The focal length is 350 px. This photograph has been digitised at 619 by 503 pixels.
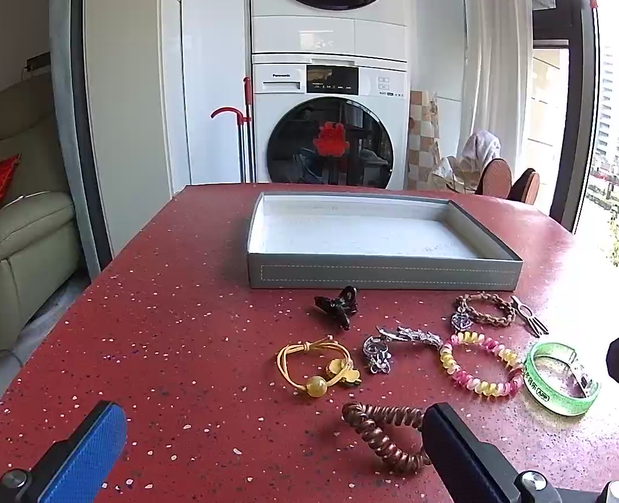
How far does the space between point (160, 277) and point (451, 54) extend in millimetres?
1611

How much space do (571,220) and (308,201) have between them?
3.529ft

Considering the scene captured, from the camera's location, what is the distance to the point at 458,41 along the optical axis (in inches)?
52.57

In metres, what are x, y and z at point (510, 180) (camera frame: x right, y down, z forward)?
(0.630, -0.239, 0.970)

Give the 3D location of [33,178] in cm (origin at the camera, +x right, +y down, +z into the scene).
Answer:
(-107.1, -33.8, 107.6)

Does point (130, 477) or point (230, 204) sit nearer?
point (130, 477)

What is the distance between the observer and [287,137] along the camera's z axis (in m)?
1.321

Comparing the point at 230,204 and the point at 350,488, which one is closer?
the point at 350,488

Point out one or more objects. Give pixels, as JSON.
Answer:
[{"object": "brown spiral hair tie", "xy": [384, 438]}]

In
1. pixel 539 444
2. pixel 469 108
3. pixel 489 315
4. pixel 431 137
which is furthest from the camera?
pixel 431 137

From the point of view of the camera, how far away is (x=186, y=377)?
0.733 feet

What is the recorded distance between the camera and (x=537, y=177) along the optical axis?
982 millimetres

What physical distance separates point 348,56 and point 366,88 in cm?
14.7

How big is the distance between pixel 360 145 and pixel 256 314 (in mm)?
1183

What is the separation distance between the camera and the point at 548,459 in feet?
0.524

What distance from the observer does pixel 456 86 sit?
4.669ft

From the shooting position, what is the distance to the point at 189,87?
1.221m

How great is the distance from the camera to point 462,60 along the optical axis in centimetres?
137.2
